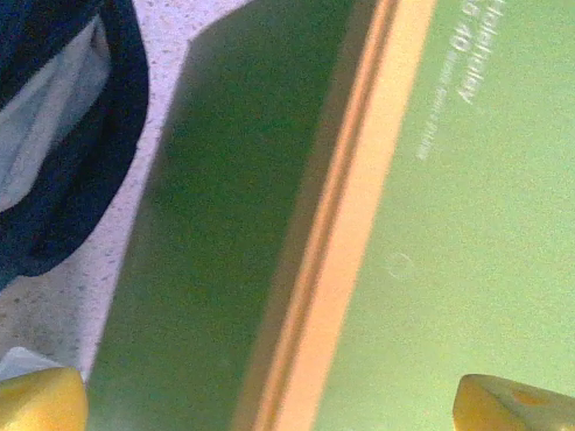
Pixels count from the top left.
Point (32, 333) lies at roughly 20.9 centimeters from the camera.
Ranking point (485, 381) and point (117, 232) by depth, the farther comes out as point (117, 232).
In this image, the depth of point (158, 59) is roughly 29.1 centimeters.
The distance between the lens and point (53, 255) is 17.6 centimeters.
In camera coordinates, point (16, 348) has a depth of 20.3 centimeters.
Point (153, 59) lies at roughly 28.7 centimeters from the camera.
